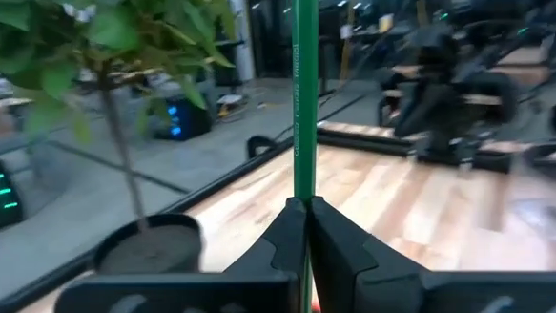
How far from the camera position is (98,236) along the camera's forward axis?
2019 mm

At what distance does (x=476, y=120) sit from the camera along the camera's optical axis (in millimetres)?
389

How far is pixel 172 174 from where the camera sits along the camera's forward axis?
111.51 inches

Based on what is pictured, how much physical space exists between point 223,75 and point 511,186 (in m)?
4.65

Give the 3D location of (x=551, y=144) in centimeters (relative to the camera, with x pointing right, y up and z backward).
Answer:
(45.0, 2.0, -50.6)

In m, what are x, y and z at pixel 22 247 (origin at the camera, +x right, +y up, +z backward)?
(-1.649, -0.587, -1.956)

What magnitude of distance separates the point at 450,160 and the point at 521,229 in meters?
0.23

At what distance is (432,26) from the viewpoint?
390 mm

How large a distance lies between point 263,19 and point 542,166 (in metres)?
5.30

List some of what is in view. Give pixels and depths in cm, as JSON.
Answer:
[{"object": "green pencil", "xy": [303, 89], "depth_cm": 9.4}]

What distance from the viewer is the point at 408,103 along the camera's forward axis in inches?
16.42

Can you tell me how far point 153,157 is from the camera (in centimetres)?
323.9

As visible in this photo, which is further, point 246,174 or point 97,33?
point 246,174

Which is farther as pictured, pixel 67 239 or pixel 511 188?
pixel 67 239

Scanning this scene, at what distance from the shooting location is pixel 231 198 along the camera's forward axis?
63.1 cm

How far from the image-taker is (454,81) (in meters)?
0.39

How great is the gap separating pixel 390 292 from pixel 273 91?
5474 mm

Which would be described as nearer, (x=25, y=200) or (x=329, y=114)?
(x=25, y=200)
